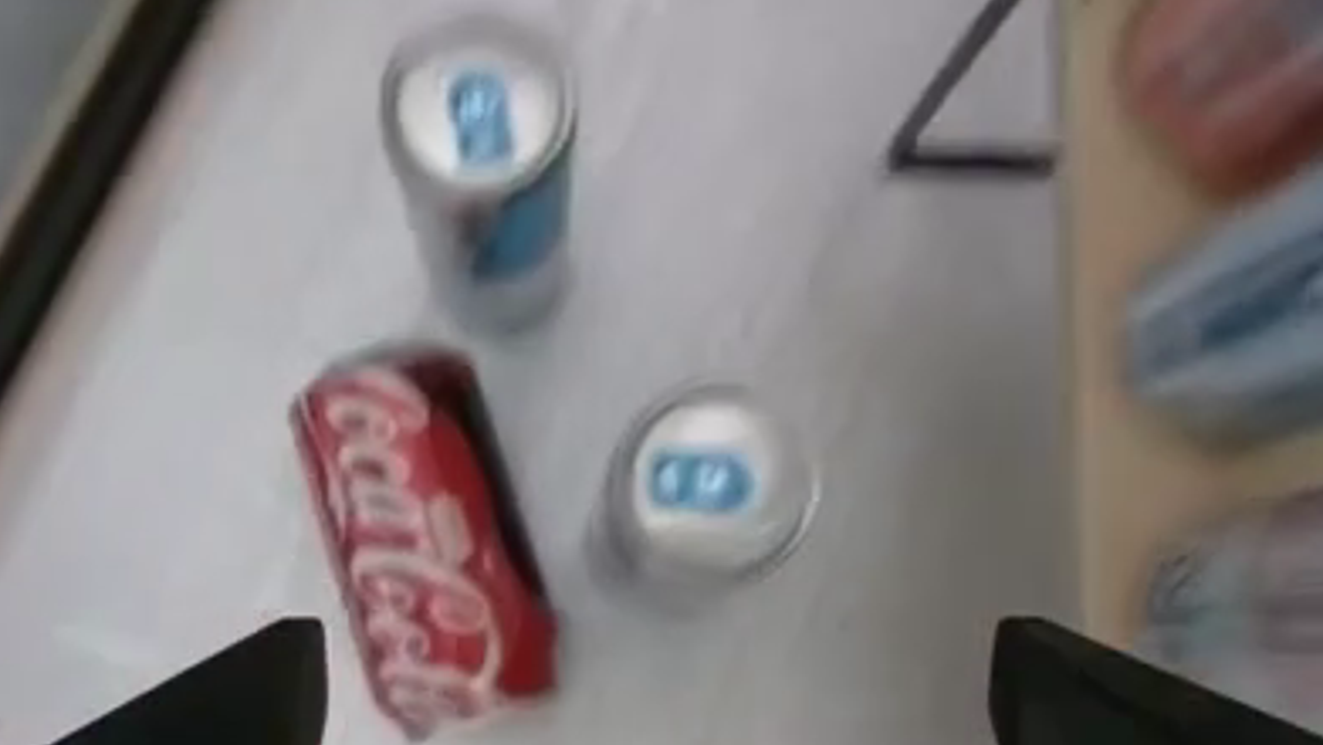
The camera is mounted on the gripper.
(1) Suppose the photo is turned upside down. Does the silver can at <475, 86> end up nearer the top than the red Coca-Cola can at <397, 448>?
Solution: no
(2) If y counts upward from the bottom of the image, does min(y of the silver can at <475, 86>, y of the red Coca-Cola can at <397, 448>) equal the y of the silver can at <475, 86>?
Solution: no
